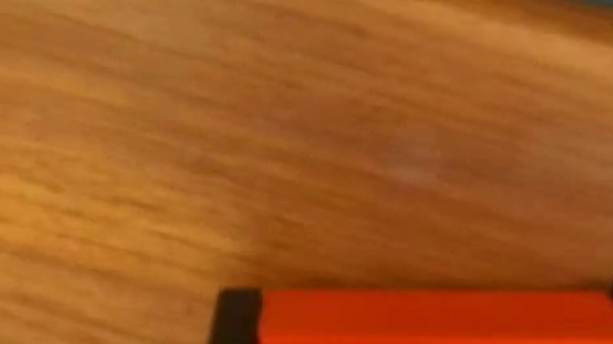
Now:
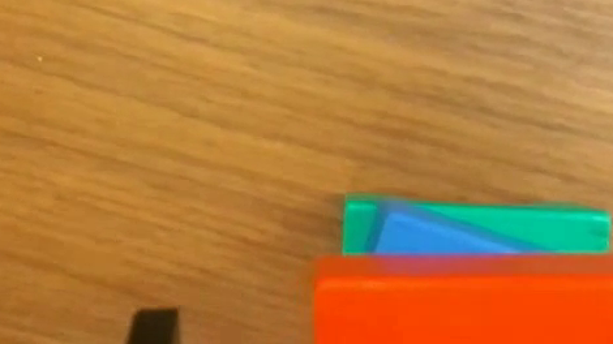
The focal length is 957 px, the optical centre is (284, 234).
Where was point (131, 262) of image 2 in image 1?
out of view
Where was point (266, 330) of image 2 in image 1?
out of view
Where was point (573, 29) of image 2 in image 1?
out of view
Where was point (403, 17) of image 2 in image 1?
out of view
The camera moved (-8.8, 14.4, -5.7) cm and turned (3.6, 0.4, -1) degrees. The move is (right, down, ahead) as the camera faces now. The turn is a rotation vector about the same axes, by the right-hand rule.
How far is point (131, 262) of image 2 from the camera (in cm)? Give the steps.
Same point in image 1: out of view, so can't triangulate
Estimated depth ≈ 25.9 cm
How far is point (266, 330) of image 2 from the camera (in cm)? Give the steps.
Same point in image 1: out of view, so can't triangulate
Estimated depth ≈ 25.9 cm
